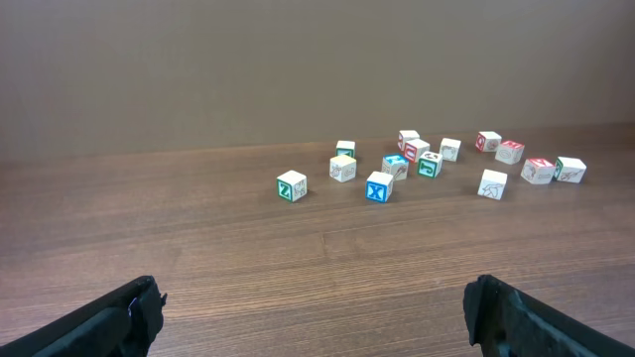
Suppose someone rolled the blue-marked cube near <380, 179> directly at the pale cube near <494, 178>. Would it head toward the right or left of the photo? right
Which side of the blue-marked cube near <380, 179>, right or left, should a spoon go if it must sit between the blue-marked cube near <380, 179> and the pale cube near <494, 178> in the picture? right
